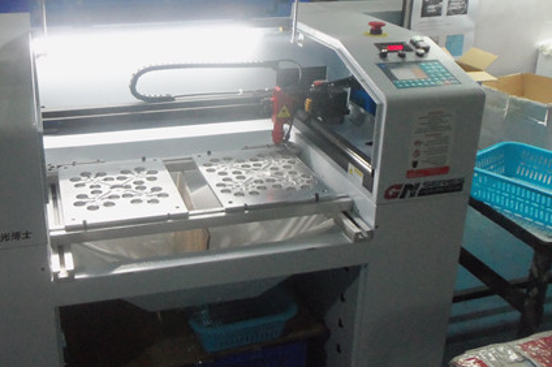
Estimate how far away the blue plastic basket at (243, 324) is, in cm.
167.3
